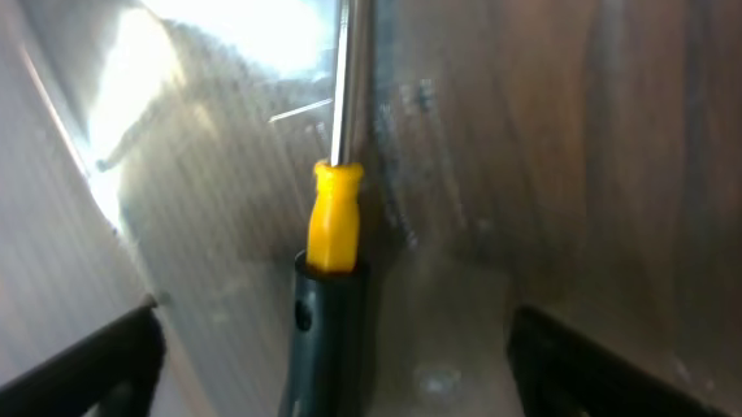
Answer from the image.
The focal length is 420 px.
| lateral correction for the black-and-yellow screwdriver seen at (324,398) (m; count right as positive) | -0.002 |
| Vertical fingertip aim correction toward the black-and-yellow screwdriver seen at (324,398) (wrist cam) | down |
| camera depth of the black-and-yellow screwdriver seen at (324,398) (m) | 0.105 |
